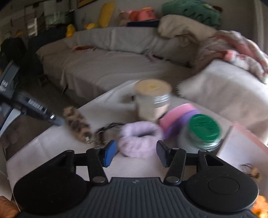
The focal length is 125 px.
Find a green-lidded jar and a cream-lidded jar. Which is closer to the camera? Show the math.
Green-lidded jar: pixel (203, 131), depth ≈ 18.4 cm
Cream-lidded jar: pixel (153, 99), depth ≈ 23.0 cm
Comparison: 18.4 < 23.0
Closer: green-lidded jar
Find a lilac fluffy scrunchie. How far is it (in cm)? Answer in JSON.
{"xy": [139, 139], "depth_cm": 20.9}
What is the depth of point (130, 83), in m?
0.468
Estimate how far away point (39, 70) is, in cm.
157.5
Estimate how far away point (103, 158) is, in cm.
9.5
